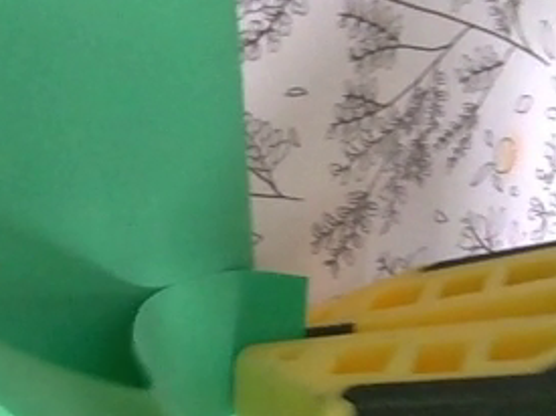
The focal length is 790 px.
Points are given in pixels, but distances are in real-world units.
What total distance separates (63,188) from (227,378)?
1.90 inches

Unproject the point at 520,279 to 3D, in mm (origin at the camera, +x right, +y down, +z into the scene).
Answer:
(41, 13, 140)

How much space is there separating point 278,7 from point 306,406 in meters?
0.066

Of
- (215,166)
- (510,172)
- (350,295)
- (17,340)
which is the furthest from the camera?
(510,172)

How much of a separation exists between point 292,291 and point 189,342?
2.3 centimetres

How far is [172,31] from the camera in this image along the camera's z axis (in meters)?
0.120

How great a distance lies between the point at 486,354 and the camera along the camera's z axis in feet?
0.369

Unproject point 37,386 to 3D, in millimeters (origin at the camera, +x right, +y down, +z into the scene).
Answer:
(-36, 26, 112)

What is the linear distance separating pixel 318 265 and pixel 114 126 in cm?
5.7

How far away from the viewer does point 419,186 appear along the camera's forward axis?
0.577 ft

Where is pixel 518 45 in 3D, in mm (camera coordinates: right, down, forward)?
(56, -38, 195)

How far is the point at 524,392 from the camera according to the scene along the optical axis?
0.098m

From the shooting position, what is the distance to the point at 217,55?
12.7 cm

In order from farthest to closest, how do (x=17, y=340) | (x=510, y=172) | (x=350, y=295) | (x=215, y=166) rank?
(x=510, y=172) → (x=350, y=295) → (x=215, y=166) → (x=17, y=340)

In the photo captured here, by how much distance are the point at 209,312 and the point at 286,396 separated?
0.075ft

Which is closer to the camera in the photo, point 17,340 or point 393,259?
point 17,340

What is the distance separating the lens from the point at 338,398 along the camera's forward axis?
0.352ft

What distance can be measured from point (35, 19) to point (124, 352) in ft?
0.174

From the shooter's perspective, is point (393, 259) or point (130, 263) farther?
point (393, 259)

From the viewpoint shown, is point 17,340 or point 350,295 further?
point 350,295

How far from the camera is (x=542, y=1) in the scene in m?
0.199

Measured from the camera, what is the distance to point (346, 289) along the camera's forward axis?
0.164 metres

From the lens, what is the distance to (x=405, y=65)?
0.537 ft
